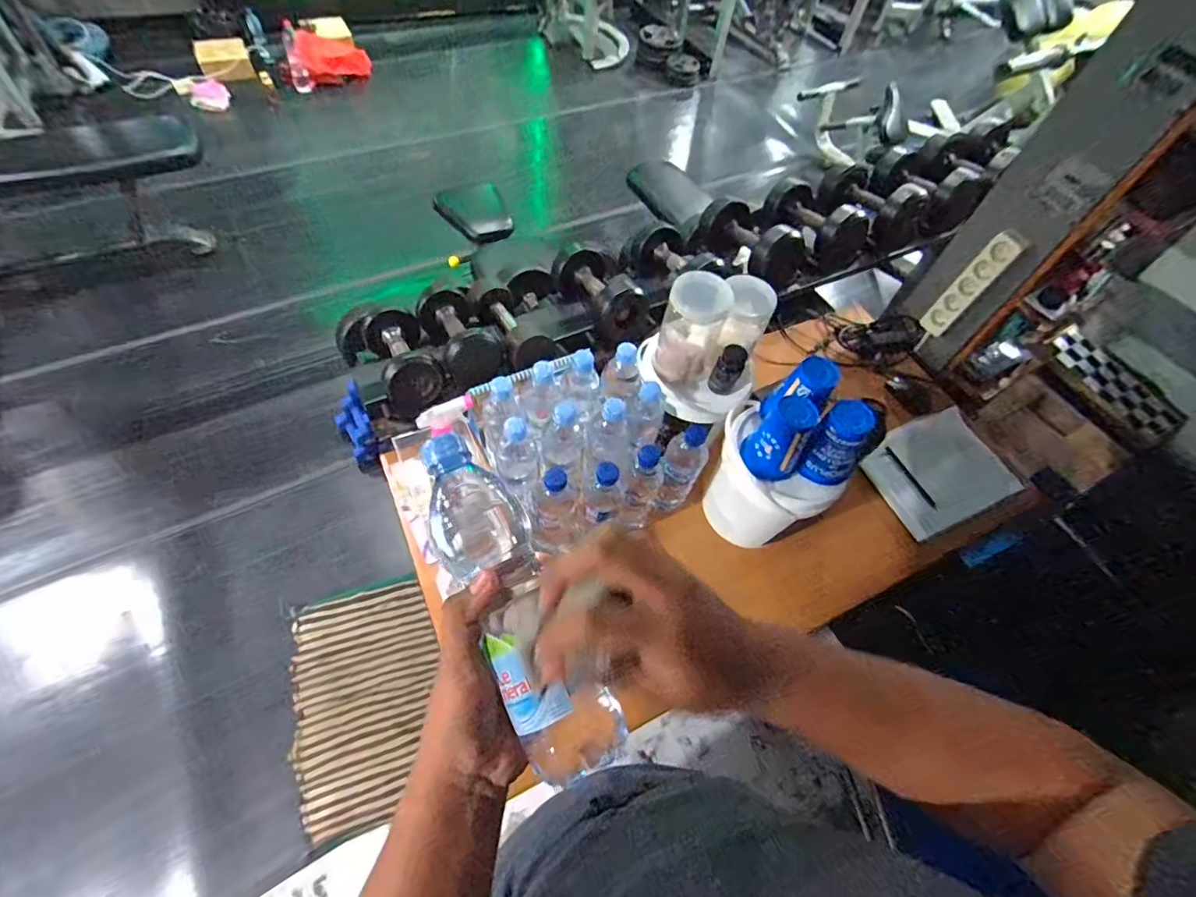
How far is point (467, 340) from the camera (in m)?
0.99
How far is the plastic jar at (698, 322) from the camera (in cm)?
83.1
